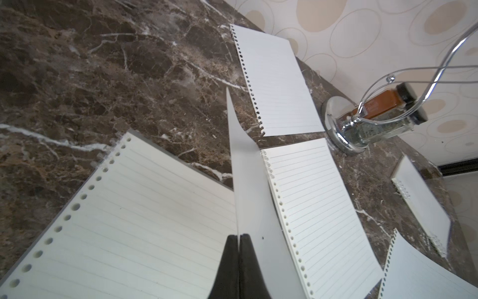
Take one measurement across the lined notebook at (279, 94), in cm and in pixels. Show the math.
Real span: about 25.2 cm
Endpoints: (257, 31), (294, 134)
Span in the image = sqrt((294 - 257)^2 + (134 - 31)^2) = 109 px
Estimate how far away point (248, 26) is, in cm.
39.5
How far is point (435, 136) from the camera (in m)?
0.567
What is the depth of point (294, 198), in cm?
27.6
